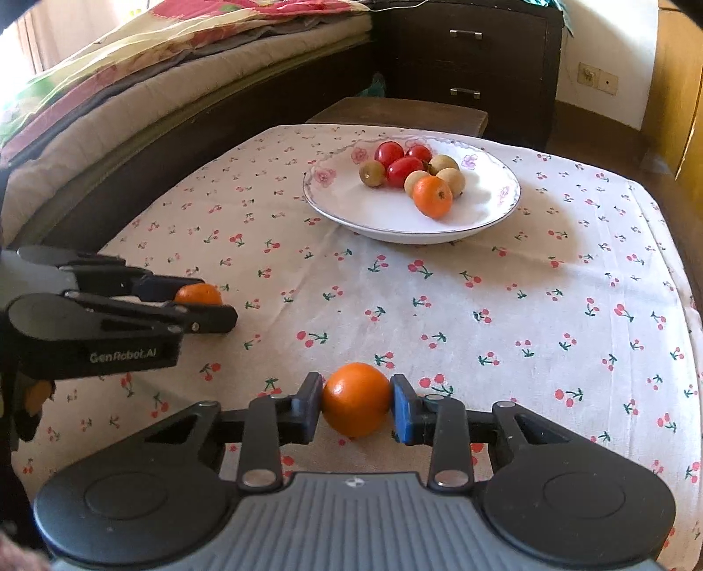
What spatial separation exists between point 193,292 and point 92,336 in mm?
95

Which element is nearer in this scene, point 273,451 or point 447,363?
point 273,451

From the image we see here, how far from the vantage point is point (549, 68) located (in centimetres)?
60.3

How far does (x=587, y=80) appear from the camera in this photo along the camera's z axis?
2.572 feet

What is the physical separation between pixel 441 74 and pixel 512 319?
3.016 ft

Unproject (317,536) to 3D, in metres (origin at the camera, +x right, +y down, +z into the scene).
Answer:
(-0.006, 0.037, 0.043)

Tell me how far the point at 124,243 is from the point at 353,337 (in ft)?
0.919

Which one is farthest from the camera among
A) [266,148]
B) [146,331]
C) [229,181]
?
[266,148]

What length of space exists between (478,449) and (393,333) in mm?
87

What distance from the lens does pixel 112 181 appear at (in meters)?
0.298

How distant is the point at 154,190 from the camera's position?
358 millimetres

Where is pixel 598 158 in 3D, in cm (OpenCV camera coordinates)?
(86.0, -51.8, 83.2)

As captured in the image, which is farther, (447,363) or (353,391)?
(447,363)

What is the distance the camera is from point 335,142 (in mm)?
396

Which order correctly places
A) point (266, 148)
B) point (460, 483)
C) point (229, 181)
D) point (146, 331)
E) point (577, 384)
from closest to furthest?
point (460, 483) → point (146, 331) → point (577, 384) → point (229, 181) → point (266, 148)

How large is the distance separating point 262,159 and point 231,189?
0.080 metres

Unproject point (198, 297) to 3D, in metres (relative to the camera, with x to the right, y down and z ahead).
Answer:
(-0.099, -0.005, 0.190)

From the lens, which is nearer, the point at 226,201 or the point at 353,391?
the point at 353,391

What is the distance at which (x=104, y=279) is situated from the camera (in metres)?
0.159

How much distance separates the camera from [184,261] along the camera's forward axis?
0.847 ft

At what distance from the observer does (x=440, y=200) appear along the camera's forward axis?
237mm

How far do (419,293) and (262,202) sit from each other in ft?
0.613

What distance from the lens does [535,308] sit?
7.58 inches
